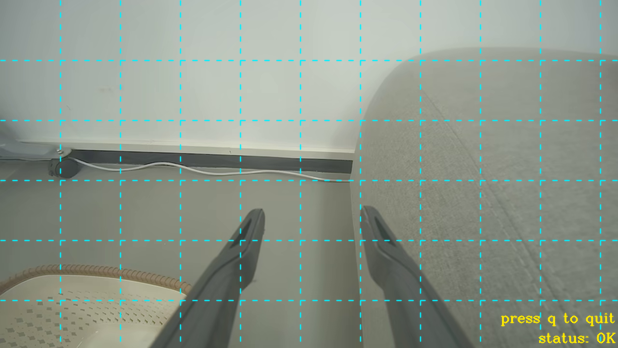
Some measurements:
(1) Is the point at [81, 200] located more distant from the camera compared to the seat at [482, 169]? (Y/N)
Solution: Y
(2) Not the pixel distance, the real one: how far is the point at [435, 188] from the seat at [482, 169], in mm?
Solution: ~30 mm
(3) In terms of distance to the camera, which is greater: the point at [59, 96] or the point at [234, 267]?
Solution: The point at [59, 96], I'd say.
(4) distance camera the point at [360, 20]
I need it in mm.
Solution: 415 mm from the camera.
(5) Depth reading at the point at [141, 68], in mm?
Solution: Looks like 500 mm.
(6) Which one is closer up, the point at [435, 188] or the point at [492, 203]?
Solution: The point at [492, 203] is nearer.
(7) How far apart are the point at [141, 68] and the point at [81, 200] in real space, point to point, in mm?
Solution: ~368 mm
